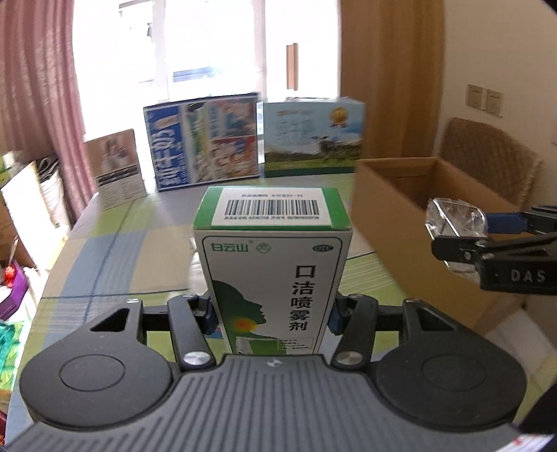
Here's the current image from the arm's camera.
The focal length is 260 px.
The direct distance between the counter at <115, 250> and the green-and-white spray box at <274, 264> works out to 446 millimetres.
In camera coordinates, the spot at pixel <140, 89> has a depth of 1308 millimetres.
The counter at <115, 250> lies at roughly 421 millimetres from the camera.
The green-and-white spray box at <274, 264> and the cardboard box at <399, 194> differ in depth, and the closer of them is the green-and-white spray box.
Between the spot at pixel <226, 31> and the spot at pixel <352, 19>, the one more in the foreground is the spot at pixel <352, 19>.
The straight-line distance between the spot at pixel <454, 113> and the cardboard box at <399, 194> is 770 millimetres.
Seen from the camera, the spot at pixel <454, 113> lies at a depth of 746 millimetres.
